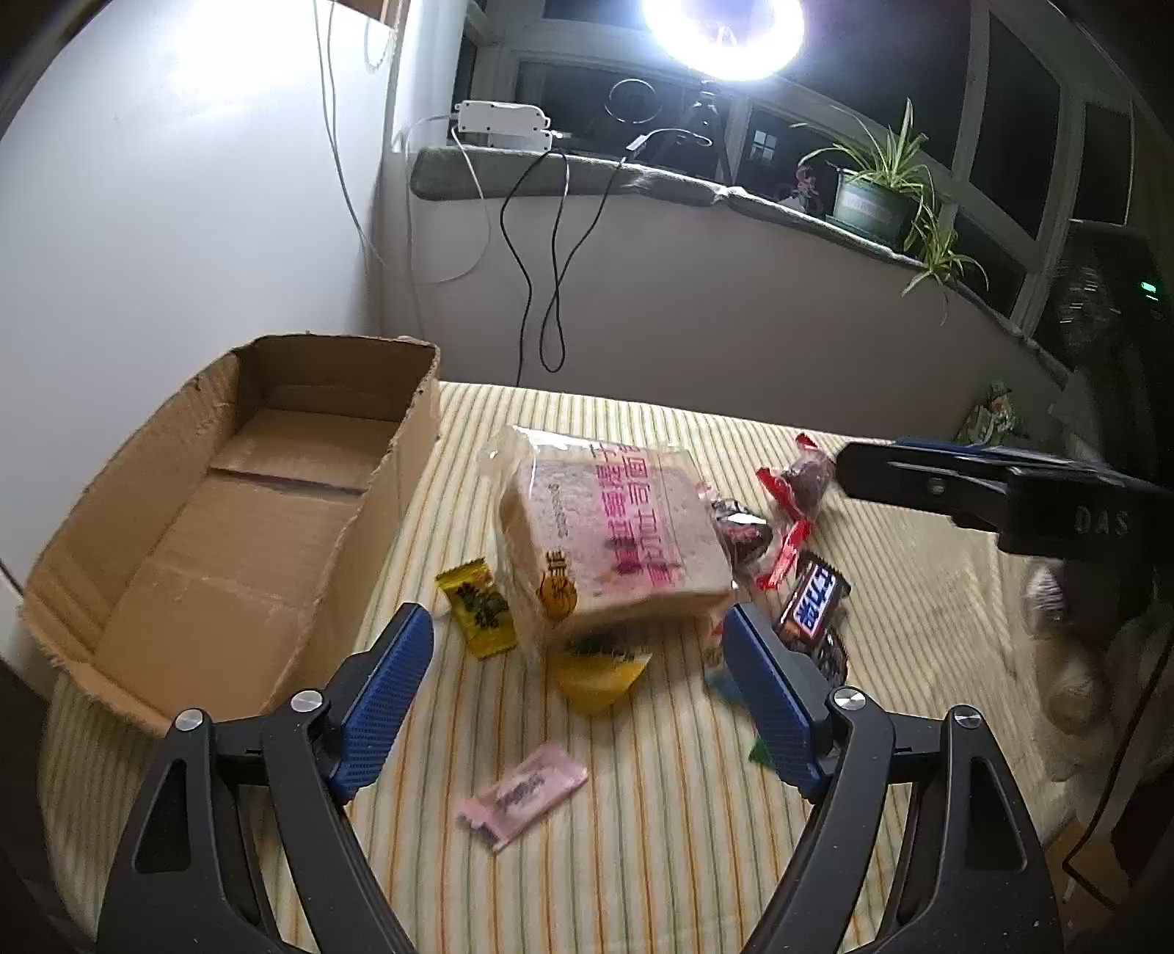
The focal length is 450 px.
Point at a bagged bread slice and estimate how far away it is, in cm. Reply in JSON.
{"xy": [605, 531], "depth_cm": 18.8}
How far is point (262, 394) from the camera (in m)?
0.29
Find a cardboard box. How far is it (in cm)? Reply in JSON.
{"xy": [213, 568], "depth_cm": 18.4}
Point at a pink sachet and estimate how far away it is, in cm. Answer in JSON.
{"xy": [548, 776], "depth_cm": 15.0}
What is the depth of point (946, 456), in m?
0.10
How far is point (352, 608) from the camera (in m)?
0.17
